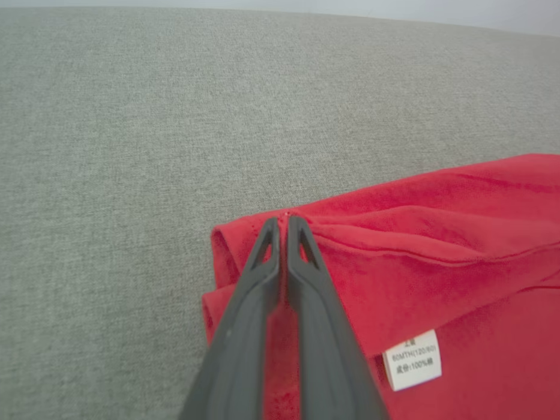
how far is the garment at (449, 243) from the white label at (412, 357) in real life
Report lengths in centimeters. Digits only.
5.1
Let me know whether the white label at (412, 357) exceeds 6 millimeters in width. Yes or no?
Yes.
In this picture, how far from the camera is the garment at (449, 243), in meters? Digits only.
0.129
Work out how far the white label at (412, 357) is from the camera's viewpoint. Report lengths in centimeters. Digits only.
11.2
